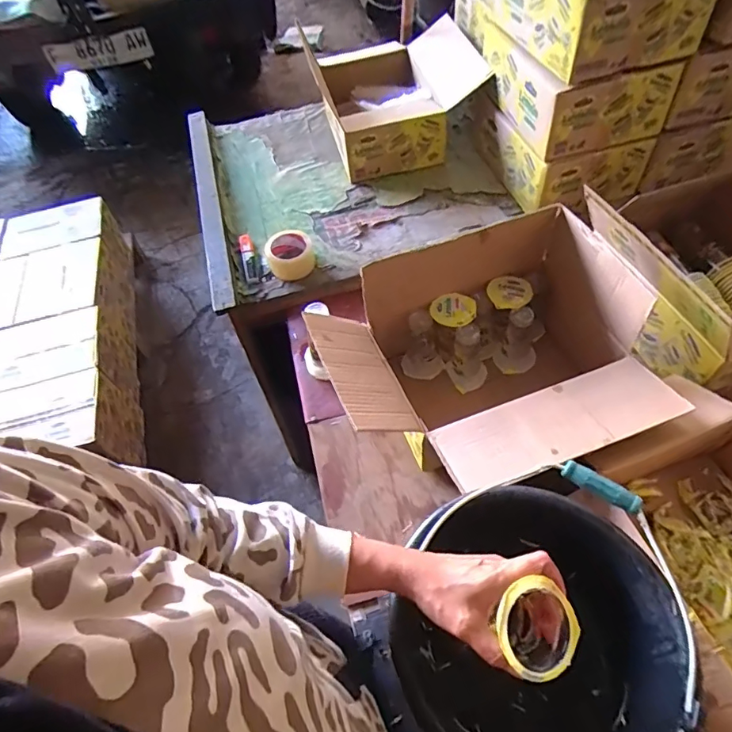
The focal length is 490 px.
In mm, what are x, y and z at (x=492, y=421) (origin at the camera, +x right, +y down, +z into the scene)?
(173, 76, 671)

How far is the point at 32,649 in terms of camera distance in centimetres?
18.9

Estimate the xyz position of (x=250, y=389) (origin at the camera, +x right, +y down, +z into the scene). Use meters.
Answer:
(-0.394, 0.080, 1.678)

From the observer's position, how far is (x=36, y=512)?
0.234 m

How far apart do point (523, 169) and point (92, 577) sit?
1047 mm

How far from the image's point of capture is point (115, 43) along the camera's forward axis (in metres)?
1.896

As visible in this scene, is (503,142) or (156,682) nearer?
(156,682)

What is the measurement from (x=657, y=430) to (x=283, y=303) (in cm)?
67.6

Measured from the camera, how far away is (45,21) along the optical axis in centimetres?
171.8

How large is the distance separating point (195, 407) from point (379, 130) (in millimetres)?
1085

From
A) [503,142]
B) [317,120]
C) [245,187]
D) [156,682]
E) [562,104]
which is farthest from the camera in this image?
[317,120]

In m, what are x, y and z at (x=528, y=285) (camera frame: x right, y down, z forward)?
(0.271, -0.134, 0.821)

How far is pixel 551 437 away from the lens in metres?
0.641

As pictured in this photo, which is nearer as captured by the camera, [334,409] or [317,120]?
[334,409]

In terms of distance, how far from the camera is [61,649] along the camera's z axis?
19.5 cm

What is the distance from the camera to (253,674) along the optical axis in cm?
25.1

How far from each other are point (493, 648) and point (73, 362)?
1333 mm

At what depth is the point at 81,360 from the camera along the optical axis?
4.387 ft

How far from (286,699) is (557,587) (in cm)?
26.2

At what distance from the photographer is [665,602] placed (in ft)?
1.562

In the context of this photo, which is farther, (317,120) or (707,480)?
(317,120)

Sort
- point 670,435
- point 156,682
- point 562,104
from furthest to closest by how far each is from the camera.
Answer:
1. point 562,104
2. point 670,435
3. point 156,682

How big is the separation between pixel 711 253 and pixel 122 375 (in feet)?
4.990
